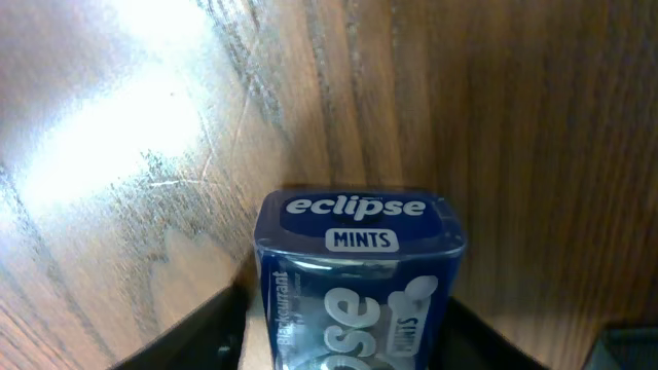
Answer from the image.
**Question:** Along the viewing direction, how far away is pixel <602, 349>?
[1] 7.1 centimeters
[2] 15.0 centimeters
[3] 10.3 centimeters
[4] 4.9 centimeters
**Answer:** [3] 10.3 centimeters

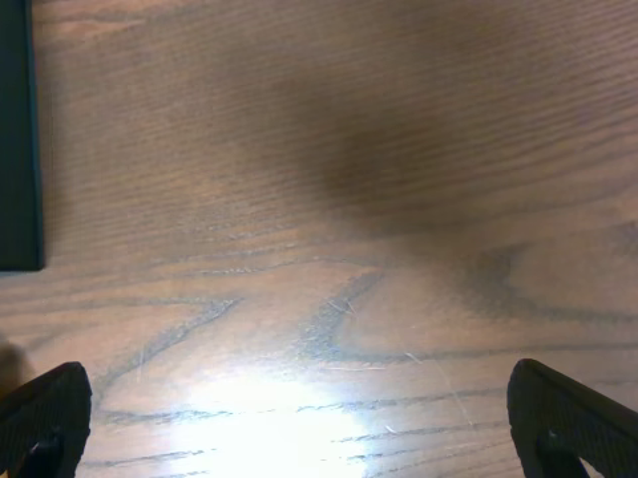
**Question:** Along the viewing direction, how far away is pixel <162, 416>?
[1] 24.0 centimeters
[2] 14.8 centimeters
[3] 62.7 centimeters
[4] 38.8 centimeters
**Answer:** [1] 24.0 centimeters

